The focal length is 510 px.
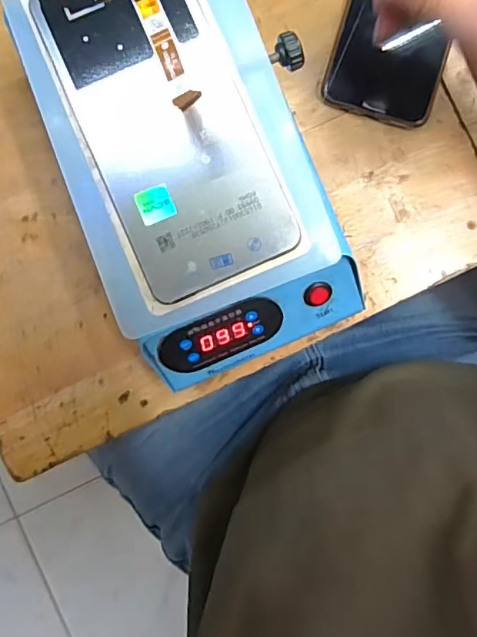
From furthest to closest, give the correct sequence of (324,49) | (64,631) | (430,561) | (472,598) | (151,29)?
(64,631) → (324,49) → (430,561) → (472,598) → (151,29)

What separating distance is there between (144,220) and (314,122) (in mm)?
184

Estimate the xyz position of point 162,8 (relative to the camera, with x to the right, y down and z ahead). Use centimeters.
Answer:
(-3.5, -14.3, 21.7)

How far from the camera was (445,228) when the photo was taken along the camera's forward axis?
0.359 metres

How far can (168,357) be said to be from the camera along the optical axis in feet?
1.037

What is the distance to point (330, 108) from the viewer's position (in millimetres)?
348

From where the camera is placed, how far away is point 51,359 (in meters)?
0.380

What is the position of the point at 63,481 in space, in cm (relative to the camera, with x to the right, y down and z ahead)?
(-35.1, 31.4, 112.1)

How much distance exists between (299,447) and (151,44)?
1.004 ft

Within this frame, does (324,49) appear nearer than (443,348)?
Yes

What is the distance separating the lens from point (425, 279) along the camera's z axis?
36.5 cm

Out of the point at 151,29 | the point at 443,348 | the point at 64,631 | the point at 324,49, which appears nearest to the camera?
the point at 151,29

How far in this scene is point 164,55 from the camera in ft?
0.706

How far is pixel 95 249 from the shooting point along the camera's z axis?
23.5 cm

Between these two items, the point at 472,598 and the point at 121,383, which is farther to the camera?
the point at 121,383

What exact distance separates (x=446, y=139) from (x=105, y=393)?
0.306 metres

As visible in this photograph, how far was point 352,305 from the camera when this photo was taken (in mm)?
320

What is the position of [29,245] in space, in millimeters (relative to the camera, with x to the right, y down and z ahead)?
(-149, -56, 370)

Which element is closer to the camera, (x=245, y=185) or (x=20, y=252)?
(x=245, y=185)

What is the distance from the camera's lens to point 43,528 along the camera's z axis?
3.676 feet

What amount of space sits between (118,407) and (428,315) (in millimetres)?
332

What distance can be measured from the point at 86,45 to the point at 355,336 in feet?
1.369

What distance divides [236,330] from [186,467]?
0.995 feet
